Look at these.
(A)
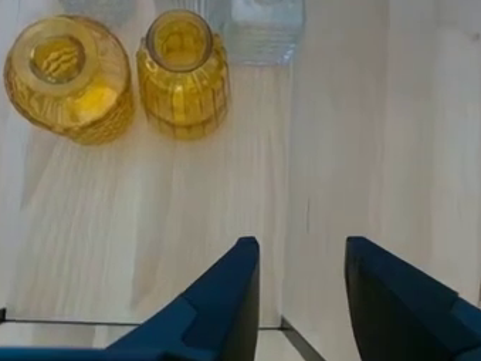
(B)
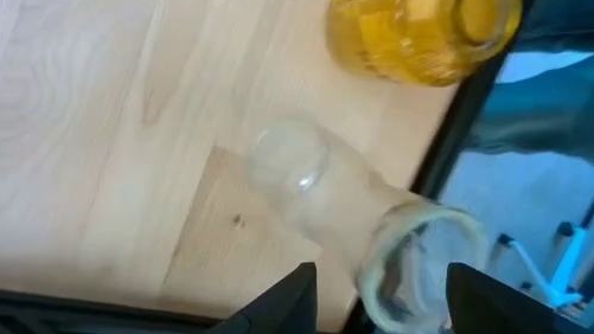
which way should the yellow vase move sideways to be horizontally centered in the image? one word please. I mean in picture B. left
